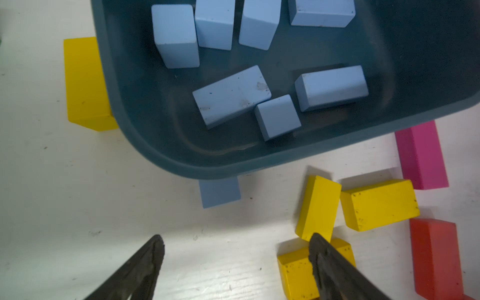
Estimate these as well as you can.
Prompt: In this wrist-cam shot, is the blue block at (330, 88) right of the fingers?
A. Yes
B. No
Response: A

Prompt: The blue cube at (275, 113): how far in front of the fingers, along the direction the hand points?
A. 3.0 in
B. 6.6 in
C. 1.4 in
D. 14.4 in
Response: A

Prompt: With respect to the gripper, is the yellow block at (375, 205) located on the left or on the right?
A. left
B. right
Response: B

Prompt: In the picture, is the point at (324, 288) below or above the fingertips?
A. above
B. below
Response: B

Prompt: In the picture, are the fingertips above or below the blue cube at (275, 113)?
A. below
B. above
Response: A

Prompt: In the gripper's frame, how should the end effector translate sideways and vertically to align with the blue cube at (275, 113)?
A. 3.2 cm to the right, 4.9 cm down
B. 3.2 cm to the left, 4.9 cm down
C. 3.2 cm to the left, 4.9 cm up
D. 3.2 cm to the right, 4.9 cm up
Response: D

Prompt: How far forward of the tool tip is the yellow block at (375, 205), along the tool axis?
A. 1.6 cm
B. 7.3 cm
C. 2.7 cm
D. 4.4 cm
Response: D

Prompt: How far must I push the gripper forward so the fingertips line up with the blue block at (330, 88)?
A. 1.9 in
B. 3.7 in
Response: B

